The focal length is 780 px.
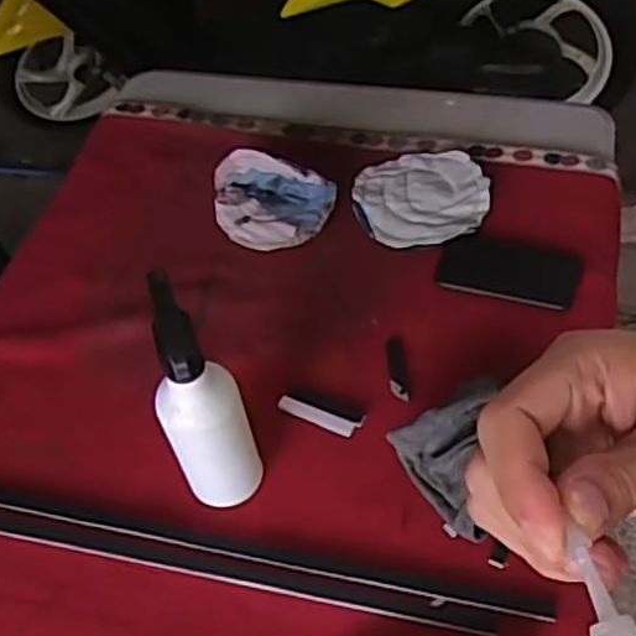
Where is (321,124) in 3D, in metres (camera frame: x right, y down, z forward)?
(0.004, -0.264, 1.061)

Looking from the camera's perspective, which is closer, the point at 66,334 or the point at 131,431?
the point at 131,431

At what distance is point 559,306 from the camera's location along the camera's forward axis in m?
0.827

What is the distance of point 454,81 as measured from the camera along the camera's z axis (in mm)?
1759

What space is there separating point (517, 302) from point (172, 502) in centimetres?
41.3

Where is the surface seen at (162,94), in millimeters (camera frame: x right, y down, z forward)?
(-225, -323, 1135)

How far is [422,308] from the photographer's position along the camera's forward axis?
0.843m

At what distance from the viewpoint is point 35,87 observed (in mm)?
2204

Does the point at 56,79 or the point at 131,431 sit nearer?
the point at 131,431

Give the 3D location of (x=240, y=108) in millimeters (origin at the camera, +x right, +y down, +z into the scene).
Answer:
(-112, -305, 1134)

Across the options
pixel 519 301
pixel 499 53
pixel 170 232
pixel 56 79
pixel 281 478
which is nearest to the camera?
pixel 281 478

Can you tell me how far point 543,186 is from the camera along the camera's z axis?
944 millimetres

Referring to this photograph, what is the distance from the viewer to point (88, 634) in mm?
652

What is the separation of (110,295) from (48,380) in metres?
0.127

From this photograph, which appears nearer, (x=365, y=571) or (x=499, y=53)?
(x=365, y=571)

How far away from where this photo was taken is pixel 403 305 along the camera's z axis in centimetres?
84.8

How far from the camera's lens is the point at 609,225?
892mm

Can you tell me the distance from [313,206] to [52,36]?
4.595ft

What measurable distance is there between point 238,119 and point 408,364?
0.472m

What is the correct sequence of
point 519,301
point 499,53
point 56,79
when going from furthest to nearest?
point 56,79 → point 499,53 → point 519,301

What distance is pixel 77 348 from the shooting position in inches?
33.71

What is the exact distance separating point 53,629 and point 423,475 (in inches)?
13.52

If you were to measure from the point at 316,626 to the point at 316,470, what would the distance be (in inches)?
5.88
